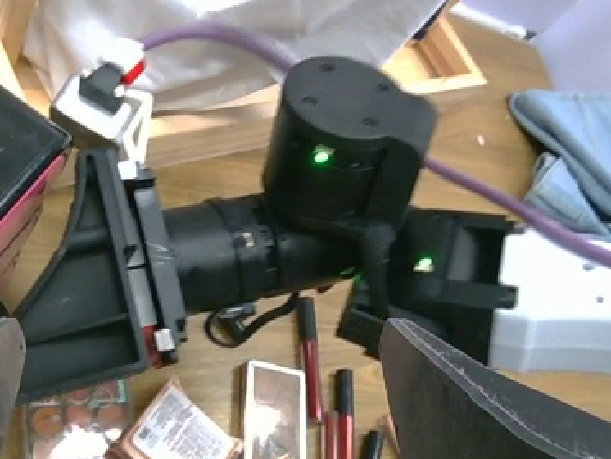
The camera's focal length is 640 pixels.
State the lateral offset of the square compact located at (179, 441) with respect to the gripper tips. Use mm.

That's 24 millimetres to the left.

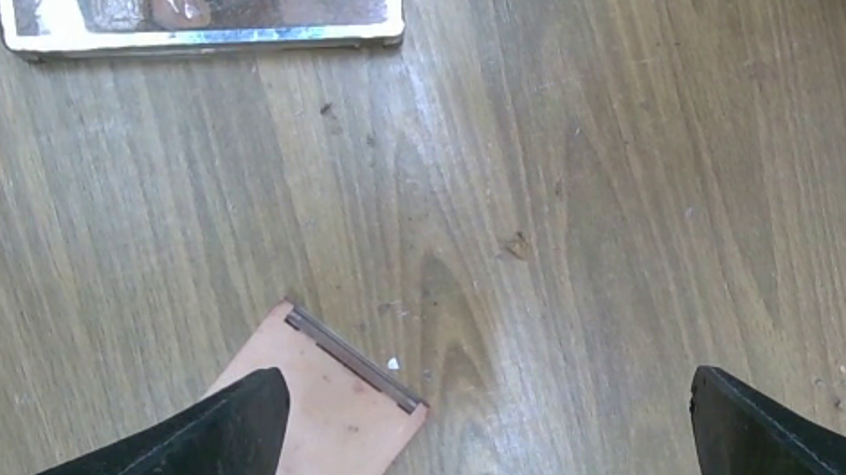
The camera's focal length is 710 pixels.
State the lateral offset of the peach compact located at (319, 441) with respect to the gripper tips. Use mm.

That's 62 millimetres to the left.

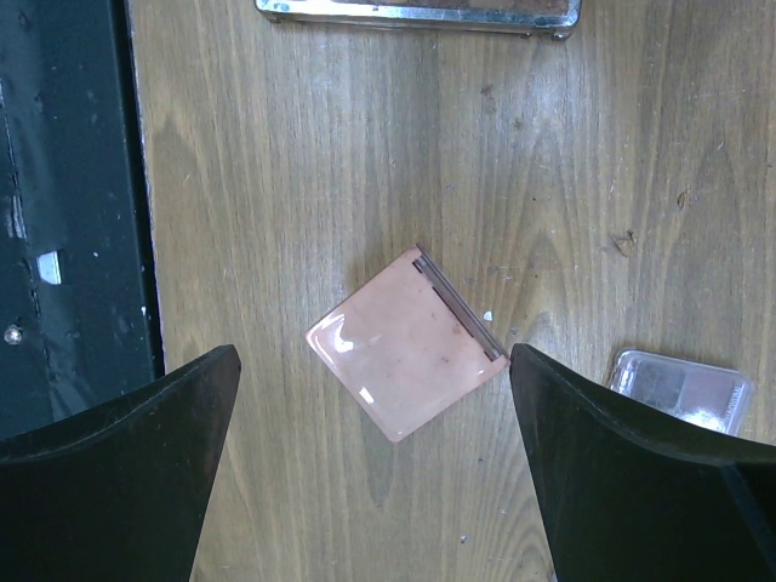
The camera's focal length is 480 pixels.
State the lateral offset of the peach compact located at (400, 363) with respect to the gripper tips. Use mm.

That's 11 millimetres to the right.

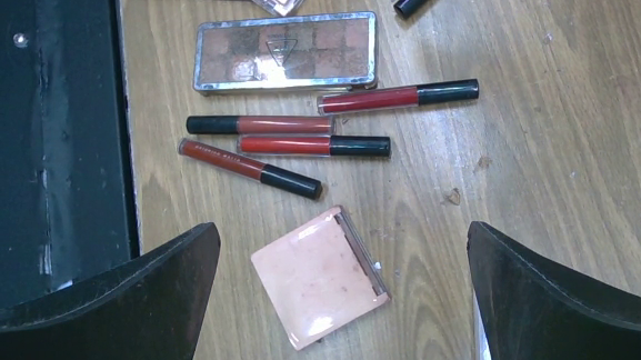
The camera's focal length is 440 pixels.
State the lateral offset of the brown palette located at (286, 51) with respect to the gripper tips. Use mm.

That's 42 millimetres to the left.

